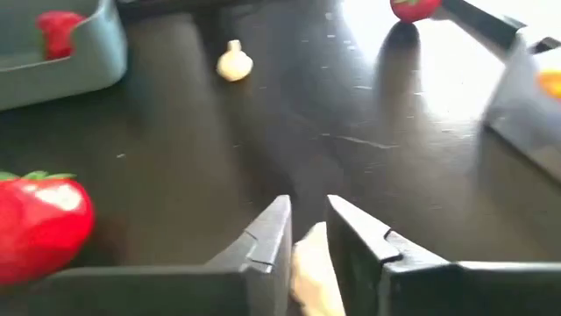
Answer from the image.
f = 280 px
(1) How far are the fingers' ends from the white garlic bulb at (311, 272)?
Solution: 0.058 m
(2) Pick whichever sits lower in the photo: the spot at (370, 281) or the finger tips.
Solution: the spot at (370, 281)
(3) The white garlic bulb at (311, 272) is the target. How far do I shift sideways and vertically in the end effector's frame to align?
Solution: right: 0.003 m, then down: 0.053 m
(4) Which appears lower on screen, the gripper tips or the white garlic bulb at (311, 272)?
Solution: the white garlic bulb at (311, 272)
